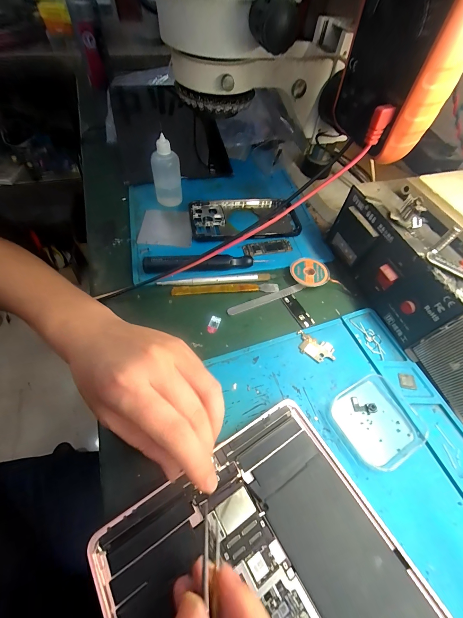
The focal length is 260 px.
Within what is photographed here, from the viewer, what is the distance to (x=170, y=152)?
31.5 cm

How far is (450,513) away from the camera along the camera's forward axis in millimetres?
194

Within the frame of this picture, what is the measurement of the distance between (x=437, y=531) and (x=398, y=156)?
11.18 inches

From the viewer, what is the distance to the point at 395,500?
0.196m

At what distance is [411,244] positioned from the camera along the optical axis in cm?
22.9

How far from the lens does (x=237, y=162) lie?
43.6 centimetres

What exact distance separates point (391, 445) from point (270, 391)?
10.6 cm

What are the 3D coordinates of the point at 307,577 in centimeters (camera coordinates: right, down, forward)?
(4.9, 17.3, 16.7)

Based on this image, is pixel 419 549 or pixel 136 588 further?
pixel 419 549

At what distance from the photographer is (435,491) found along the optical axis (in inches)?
7.89

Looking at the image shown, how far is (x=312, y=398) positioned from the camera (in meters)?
0.234

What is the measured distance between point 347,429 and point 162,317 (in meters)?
0.202

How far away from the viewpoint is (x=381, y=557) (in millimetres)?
174

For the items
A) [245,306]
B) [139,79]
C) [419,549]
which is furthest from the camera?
[139,79]

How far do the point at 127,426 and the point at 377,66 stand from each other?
0.308m

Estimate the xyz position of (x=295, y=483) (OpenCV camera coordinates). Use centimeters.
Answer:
(4.8, 13.1, 19.4)

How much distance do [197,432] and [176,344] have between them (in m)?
0.066

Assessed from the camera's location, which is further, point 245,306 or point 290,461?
point 245,306

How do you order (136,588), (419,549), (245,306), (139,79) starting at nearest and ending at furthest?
(136,588)
(419,549)
(245,306)
(139,79)

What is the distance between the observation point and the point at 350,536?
0.179m

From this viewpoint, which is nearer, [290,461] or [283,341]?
[290,461]

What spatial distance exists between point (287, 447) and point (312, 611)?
89 mm

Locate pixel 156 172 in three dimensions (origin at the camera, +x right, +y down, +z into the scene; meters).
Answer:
(-0.094, -0.171, 0.324)
